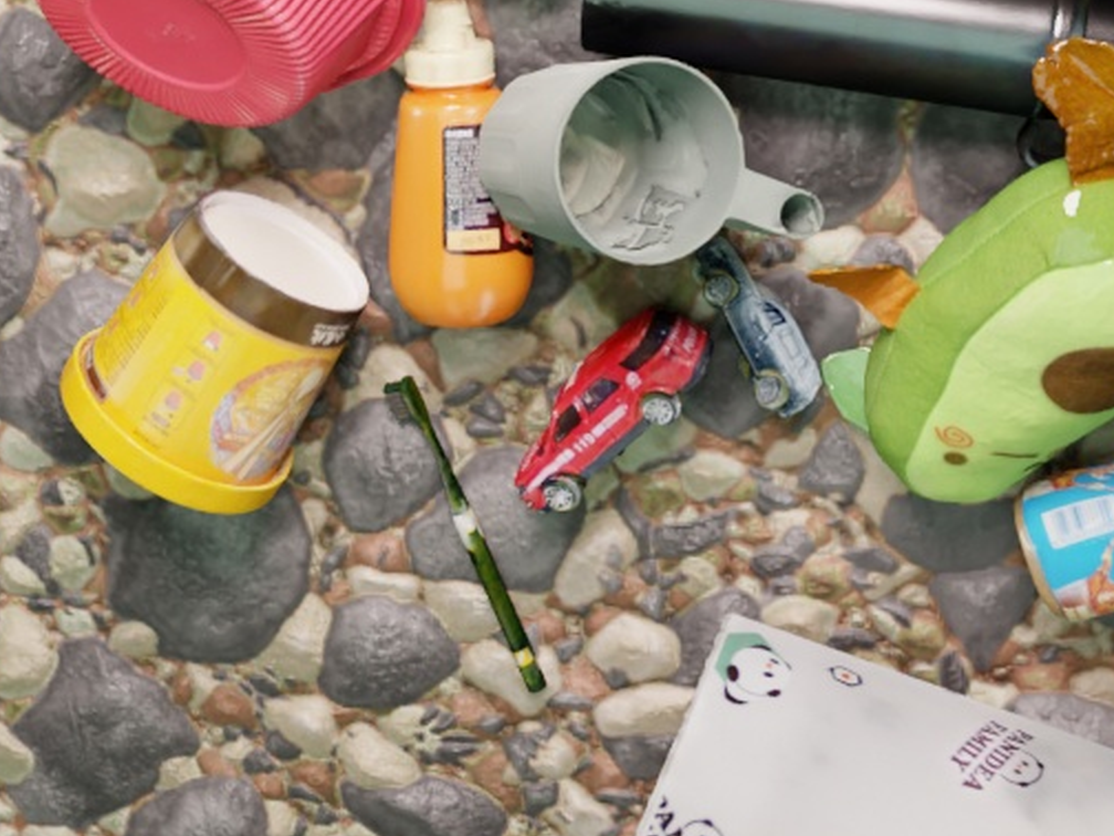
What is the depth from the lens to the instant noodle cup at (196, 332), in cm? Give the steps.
Edge pixels: (284, 203), (149, 494)
Physical size parallel to the image plane ≈ 15.2 cm
Size in the image = √((284 - 149)² + (494 - 203)²) = 321 px
Focal length ≈ 2030 px
Depth = focal length × physical size / size in the image = 2030 × 15.2 / 321 = 96.1 cm
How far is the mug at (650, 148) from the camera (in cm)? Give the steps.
Edge pixels: (505, 217), (808, 191)
Physical size parallel to the image plane ≈ 13.1 cm
Size in the image = √((808 - 505)² + (217 - 191)²) = 304 px
Depth = focal length × physical size / size in the image = 2030 × 13.1 / 304 = 87.5 cm
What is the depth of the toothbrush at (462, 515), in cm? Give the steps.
Edge pixels: (396, 379), (544, 685)
Physical size parallel to the image plane ≈ 17.2 cm
Size in the image = √((544 - 396)² + (685 - 379)²) = 340 px
Depth = focal length × physical size / size in the image = 2030 × 17.2 / 340 = 102.7 cm
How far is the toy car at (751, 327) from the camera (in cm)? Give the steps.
Edge pixels: (713, 237), (803, 413)
Physical size parallel to the image plane ≈ 9.0 cm
Size in the image = √((803 - 713)² + (413 - 237)²) = 198 px
Depth = focal length × physical size / size in the image = 2030 × 9.0 / 198 = 92.3 cm
